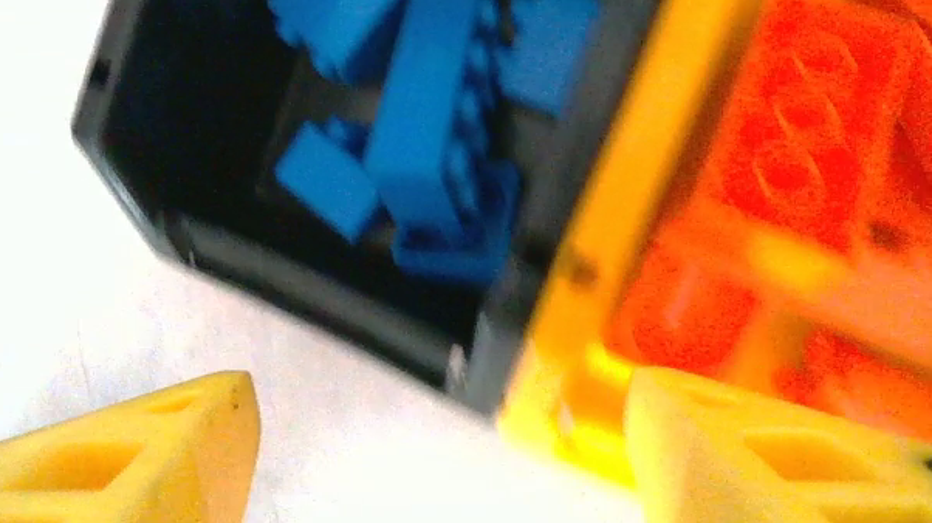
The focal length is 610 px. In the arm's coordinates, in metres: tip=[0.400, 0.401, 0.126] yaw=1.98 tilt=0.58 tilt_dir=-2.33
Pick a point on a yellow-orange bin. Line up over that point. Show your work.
Yellow-orange bin: pixel (668, 109)
Going straight down, the gripper lands at: (480, 350)
Error right in the picture: about 0.038 m
Error up in the picture: about 0.048 m
Picture right, in the arm's axes = (cos(yaw), sin(yaw)) = (cos(1.98), sin(1.98)) = (-0.398, 0.917)
Picture up, in the arm's axes = (-sin(yaw), cos(yaw)) = (-0.917, -0.398)
Move = error right * picture right + error up * picture up = 0.038 * (-0.398, 0.917) + 0.048 * (-0.917, -0.398) = (-0.059, 0.016) m
Goal = tip + move = (0.400, 0.401) + (-0.059, 0.016) = (0.341, 0.417) m
Length of the move = sqrt((-0.059)^2 + 0.016^2) = 0.061 m
Lined up before moving (within 0.02 m)? 0.061 >= 0.02, so no
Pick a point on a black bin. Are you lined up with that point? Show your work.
Black bin: pixel (143, 93)
Going straight down, the gripper lands at: (480, 350)
Error right in the picture: about -0.088 m
Error up in the picture: about 0.061 m
Picture right, in the arm's axes = (cos(yaw), sin(yaw)) = (cos(1.98), sin(1.98)) = (-0.398, 0.917)
Picture up, in the arm's axes = (-sin(yaw), cos(yaw)) = (-0.917, -0.398)
Move = error right * picture right + error up * picture up = -0.088 * (-0.398, 0.917) + 0.061 * (-0.917, -0.398) = (-0.021, -0.105) m
Goal = tip + move = (0.400, 0.401) + (-0.021, -0.105) = (0.379, 0.296) m
Length of the move = sqrt((-0.021)^2 + (-0.105)^2) = 0.107 m
Lined up (within 0.02 m)? 0.107 >= 0.02, so no
